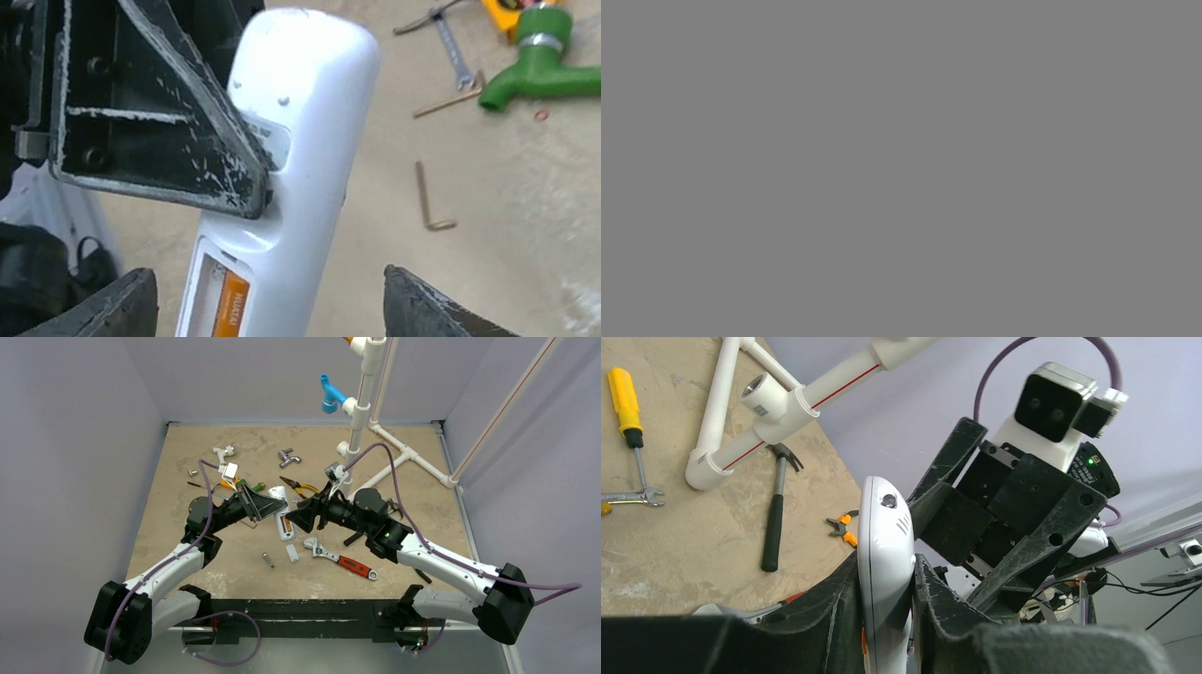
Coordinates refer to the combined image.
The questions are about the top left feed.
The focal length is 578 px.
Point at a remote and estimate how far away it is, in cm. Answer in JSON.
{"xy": [299, 146], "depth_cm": 14.7}
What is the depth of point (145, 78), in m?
0.18
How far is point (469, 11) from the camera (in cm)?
50.8
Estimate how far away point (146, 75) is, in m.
0.18
